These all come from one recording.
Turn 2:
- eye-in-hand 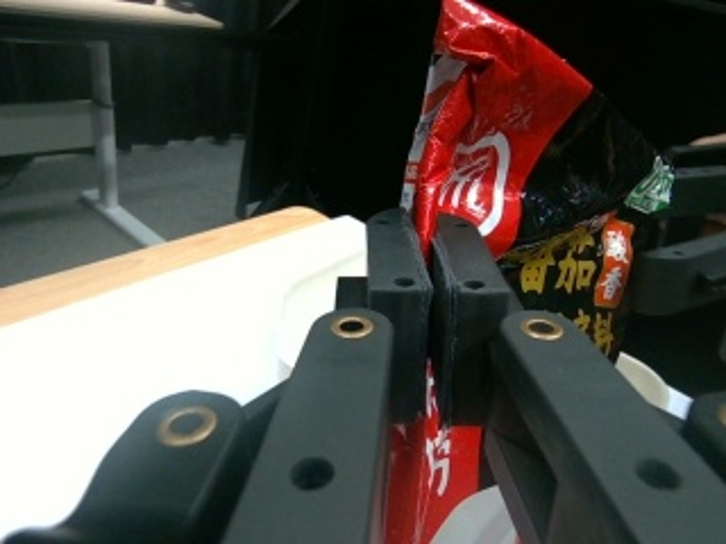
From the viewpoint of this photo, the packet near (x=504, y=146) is 4.8 inches away.
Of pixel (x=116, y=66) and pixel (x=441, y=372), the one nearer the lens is pixel (x=441, y=372).
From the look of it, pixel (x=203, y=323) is 16.2 inches from the camera.
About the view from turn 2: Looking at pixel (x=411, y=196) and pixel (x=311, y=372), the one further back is pixel (x=411, y=196).
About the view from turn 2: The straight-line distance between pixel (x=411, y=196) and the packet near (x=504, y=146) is 1.2 inches.
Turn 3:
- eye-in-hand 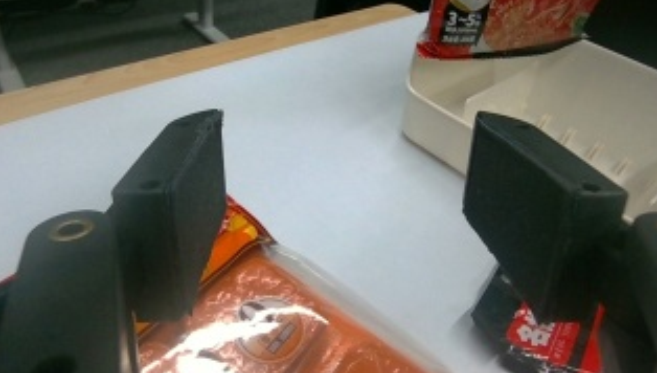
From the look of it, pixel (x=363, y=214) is 12.8 inches from the camera.
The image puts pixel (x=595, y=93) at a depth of 15.3 inches.
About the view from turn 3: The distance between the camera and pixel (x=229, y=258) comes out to 10.3 inches.
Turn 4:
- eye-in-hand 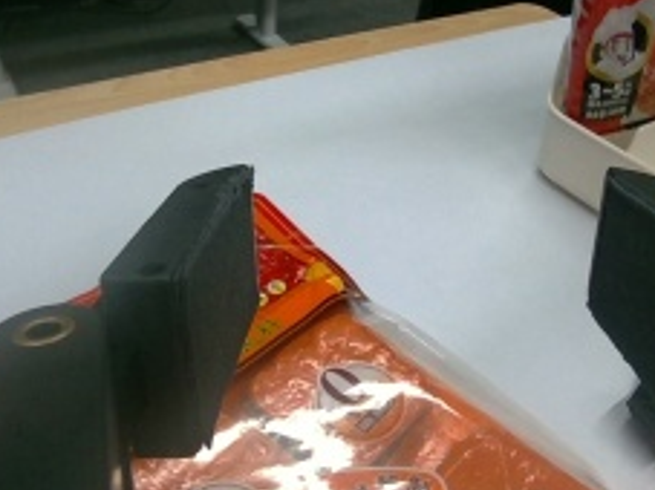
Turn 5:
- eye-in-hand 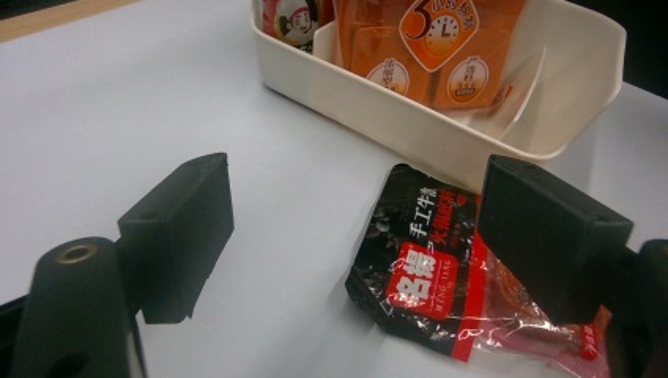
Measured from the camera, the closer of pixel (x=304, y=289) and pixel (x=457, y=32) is pixel (x=304, y=289).
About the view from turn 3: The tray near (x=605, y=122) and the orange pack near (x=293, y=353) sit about 13.1 inches from each other.
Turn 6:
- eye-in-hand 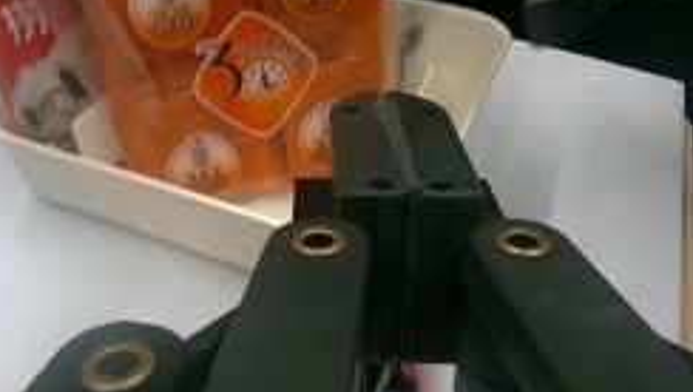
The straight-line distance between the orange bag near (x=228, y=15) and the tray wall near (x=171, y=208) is 3.5 inches.
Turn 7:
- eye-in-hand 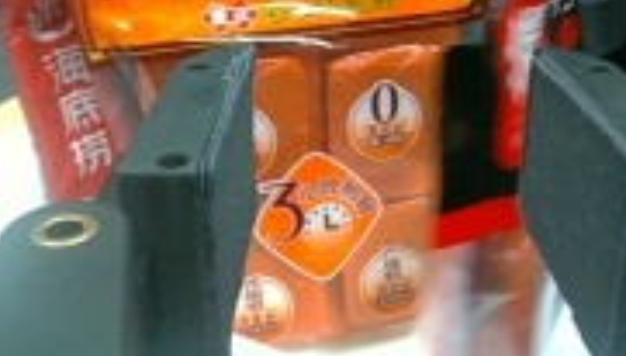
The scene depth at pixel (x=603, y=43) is 8.0 inches.
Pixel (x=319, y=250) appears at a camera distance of 13.6 inches.
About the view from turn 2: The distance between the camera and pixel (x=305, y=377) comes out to 2.6 inches.
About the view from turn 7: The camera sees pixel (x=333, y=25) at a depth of 12.5 inches.
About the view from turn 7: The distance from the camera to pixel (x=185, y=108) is 3.7 inches.
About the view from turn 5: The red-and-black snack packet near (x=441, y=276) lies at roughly 7.2 inches from the camera.
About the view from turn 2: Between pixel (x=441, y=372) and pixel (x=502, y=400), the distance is 0.5 inches.
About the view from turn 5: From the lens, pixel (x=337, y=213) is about 8.3 inches away.
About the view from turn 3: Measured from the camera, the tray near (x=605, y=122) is 15.4 inches away.
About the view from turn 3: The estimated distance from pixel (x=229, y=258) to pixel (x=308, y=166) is 4.6 inches.
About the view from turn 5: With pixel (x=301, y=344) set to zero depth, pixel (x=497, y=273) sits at 1.0 inches.
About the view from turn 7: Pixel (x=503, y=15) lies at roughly 6.2 inches from the camera.
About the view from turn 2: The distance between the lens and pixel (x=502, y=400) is 3.2 inches.
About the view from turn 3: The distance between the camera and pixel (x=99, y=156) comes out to 12.9 inches.
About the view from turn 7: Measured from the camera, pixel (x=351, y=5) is 12.6 inches away.
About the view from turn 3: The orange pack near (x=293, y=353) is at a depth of 8.8 inches.
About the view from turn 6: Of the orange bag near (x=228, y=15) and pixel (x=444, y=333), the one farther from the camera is the orange bag near (x=228, y=15).
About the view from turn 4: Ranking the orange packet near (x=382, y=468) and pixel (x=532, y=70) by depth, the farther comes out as pixel (x=532, y=70).
